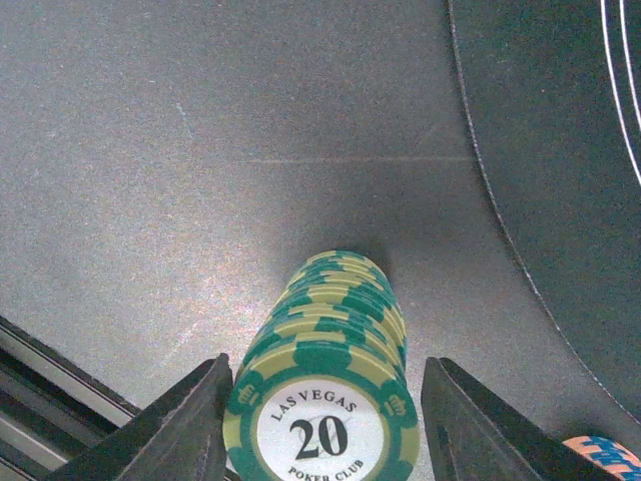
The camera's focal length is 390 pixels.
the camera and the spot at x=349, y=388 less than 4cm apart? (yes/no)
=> No
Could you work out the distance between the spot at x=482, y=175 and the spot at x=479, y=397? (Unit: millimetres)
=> Looks like 86mm.
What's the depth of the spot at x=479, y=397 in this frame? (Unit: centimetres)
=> Somewhere near 6.9cm.
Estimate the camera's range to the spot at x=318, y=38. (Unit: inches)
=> It's about 5.0in away.
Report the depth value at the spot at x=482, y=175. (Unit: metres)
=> 0.133m, roughly.
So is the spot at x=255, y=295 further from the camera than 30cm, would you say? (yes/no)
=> No
